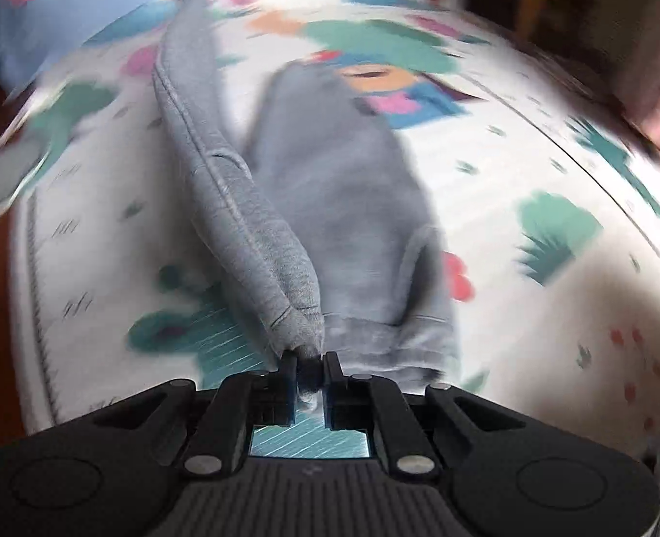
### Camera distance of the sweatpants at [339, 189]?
Estimated at 331 millimetres.

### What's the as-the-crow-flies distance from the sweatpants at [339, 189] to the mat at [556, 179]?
Close to 372 millimetres.

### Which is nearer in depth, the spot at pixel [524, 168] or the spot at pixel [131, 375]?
Pretty sure it's the spot at pixel [131, 375].

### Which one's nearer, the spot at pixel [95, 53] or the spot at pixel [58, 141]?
Looks like the spot at pixel [58, 141].

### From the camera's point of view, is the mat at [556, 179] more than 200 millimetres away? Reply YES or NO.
YES

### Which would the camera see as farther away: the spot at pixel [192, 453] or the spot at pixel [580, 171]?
The spot at pixel [580, 171] is deeper.

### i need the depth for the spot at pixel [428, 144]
That's 453 millimetres.

